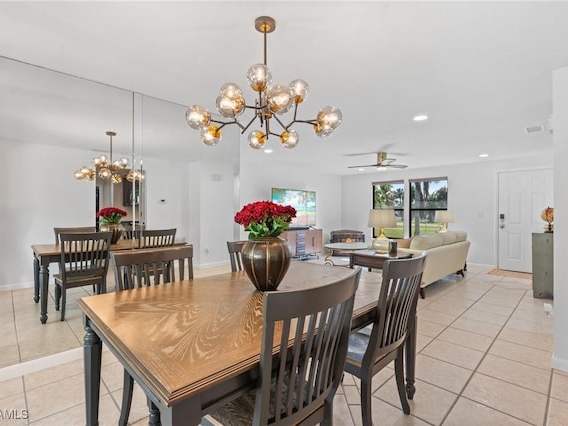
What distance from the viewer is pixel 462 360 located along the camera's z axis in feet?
7.76

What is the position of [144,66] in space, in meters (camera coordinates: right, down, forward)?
(-1.05, -1.10, 2.20)

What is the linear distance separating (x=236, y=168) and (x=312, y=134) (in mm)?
1196

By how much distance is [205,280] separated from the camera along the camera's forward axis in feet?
6.16

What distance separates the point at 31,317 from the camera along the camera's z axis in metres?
2.44

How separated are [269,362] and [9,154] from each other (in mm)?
2736

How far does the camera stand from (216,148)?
3.72m

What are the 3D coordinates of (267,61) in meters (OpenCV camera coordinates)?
(-0.12, -1.11, 2.15)

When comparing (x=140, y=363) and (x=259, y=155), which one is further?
(x=259, y=155)

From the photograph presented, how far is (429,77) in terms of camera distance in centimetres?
242

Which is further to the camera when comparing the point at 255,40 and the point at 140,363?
the point at 255,40

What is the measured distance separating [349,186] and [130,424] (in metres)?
7.98

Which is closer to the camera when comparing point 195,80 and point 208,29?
point 208,29

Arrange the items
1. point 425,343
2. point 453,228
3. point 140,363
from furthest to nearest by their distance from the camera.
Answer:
1. point 453,228
2. point 425,343
3. point 140,363

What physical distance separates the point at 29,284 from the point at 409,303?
9.81 ft

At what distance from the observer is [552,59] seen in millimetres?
2142

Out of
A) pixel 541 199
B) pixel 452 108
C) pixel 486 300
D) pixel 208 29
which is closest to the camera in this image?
pixel 208 29

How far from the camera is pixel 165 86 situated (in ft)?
8.40

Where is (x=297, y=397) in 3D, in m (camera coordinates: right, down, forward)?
(0.05, 0.65, 1.04)

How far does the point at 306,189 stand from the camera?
7.98 m

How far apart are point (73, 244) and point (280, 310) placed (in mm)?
2490

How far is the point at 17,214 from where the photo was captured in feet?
7.79

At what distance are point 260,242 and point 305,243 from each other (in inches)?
234
